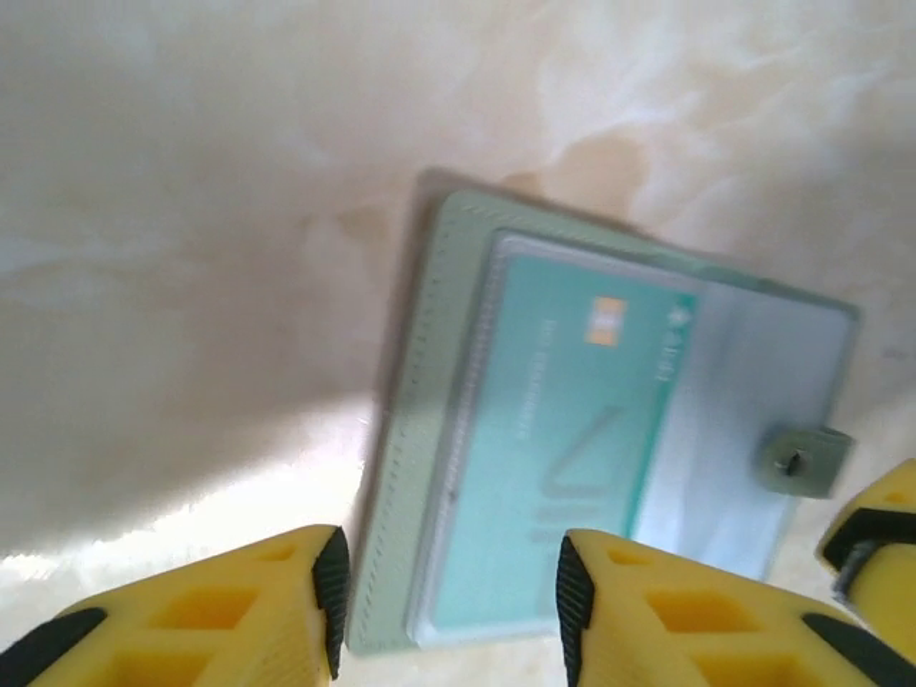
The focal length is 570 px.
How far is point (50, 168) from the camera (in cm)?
8.4
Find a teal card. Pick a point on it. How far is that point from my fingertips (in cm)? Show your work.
Where the fingertips would meet: pixel (453, 553), depth ~ 9.4 cm
Teal card: pixel (580, 351), depth ~ 12.6 cm
Forward = object depth - fingertip depth = 12.6 - 9.4 = 3.2 cm
Right of the fingertips ~ 2.9 cm
Down from the fingertips ~ -3.4 cm
Distance = sqrt(forward**2 + right**2 + down**2) = sqrt(3.2**2 + 2.9**2 + (-3.4)**2) = 5.5 cm
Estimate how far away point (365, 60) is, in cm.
10.0
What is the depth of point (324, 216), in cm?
10.4
